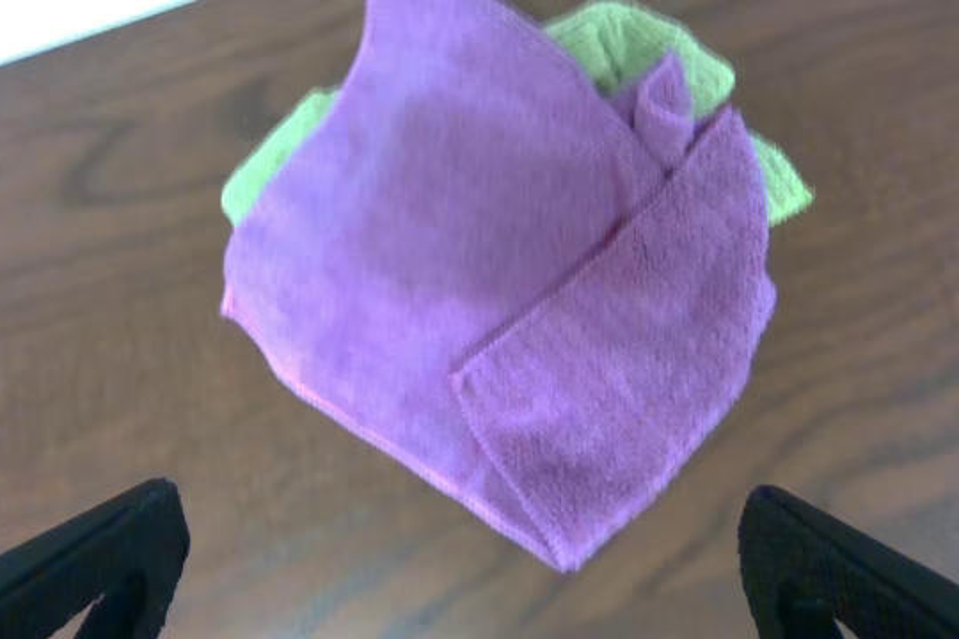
Horizontal and vertical move so the jaws point at the green cloth at pixel (622, 43)? Tell me briefly. -> Roughly 7.0 cm to the right and 7.6 cm up.
Determine the left-right offset of the purple cloth at pixel (498, 304) from the fingertips. Tell me briefly. -> Probably 1.7 cm to the right.
Measured only along the gripper's pointing direction, how far away from the fingertips is the green cloth at pixel (622, 43)? Tell me briefly. -> Close to 20.2 cm.
How far is the purple cloth at pixel (498, 304) beyond where the jaws currently end, along the gripper axis? Tell me briefly. -> 15.3 cm in the pointing direction.
